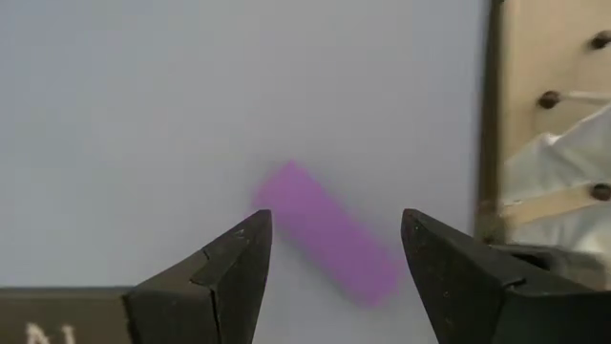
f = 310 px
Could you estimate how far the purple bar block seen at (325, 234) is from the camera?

roughly 0.145 metres

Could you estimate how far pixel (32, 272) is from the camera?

roughly 0.129 metres

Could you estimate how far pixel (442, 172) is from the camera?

roughly 0.158 metres

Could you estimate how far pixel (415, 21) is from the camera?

roughly 0.172 metres

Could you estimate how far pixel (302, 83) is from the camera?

roughly 0.157 metres

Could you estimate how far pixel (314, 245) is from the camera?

roughly 0.144 metres

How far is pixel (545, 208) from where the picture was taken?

roughly 0.156 metres

